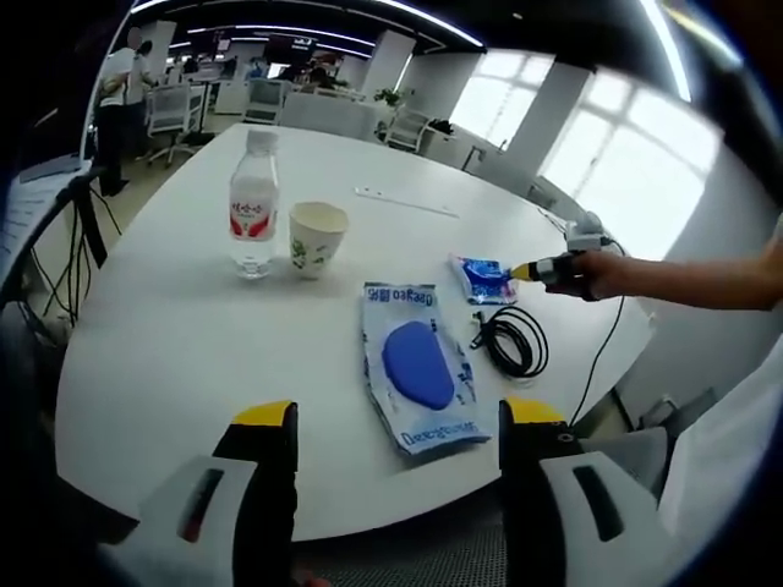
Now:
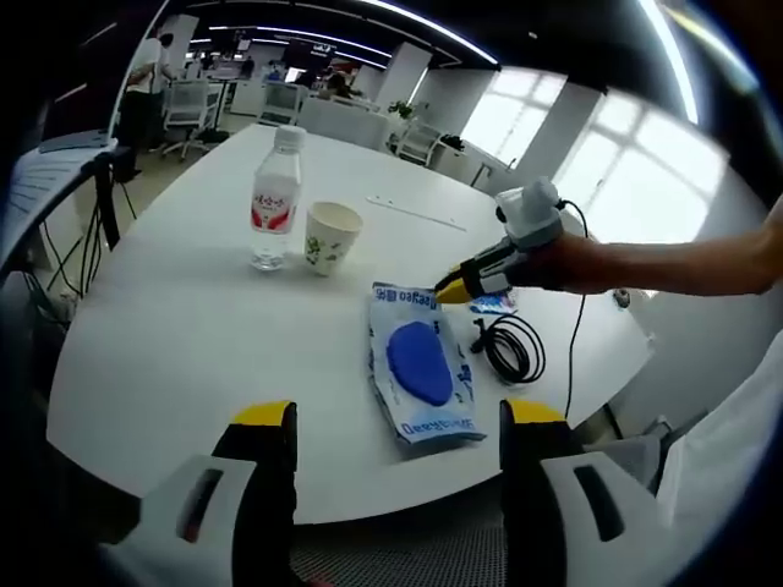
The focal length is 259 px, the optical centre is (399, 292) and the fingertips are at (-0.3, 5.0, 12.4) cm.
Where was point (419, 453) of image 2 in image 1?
[420, 461]
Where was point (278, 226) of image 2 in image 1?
[259, 233]
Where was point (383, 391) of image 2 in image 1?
[380, 400]
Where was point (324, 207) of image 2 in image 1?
[307, 208]
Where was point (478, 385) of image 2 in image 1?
[480, 384]
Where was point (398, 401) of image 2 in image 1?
[396, 409]
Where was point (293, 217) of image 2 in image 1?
[274, 221]
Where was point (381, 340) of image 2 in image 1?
[375, 345]
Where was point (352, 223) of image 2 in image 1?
[338, 223]
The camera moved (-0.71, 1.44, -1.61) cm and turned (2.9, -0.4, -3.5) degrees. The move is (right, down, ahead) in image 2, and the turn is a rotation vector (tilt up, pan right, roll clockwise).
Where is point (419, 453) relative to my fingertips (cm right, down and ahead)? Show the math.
Match in image 1: (420, 461)
Lens distortion: too large to triangulate
Estimated depth ≈ 21.4 cm
Right of the camera ≈ 1.9 cm
Down from the camera ≈ 15.5 cm
From the fingertips = (right, down, depth) - fingertips = (1.9, 15.5, 21.4) - (-0.3, 5.0, 12.4) = (2.2, 10.5, 9.0) cm
If I closed now, would that point be between the fingertips? no
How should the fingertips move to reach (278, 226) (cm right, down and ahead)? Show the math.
Match in image 1: (259, 233)
Lens distortion: too large to triangulate
Estimated depth ≈ 25.8 cm
Right of the camera ≈ -13.4 cm
Down from the camera ≈ -7.3 cm
From the fingertips = (right, down, depth) - fingertips = (-13.4, -7.3, 25.8) - (-0.3, 5.0, 12.4) = (-13.1, -12.3, 13.4) cm
If I closed now, would that point be between the fingertips? no
